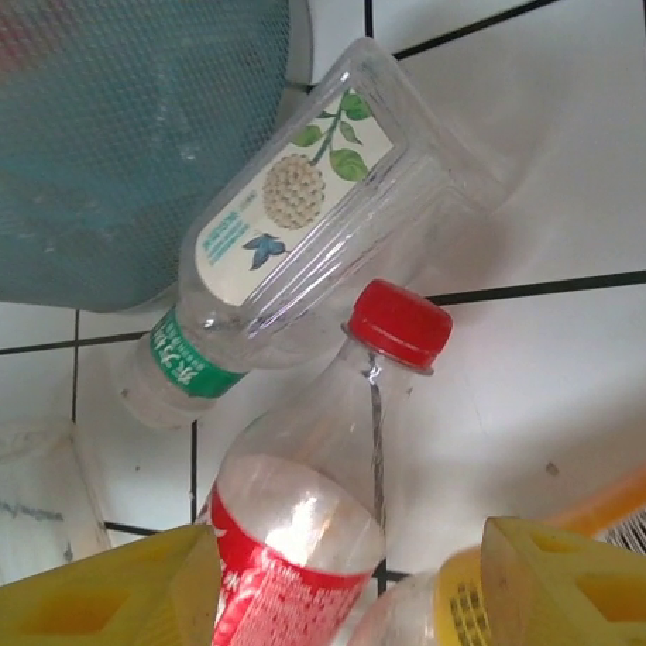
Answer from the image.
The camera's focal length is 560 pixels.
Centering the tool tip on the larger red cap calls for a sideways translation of 1.5 cm to the right.
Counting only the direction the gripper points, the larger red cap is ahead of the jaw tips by 7.9 cm.
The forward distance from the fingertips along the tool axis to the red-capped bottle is 5.5 cm.
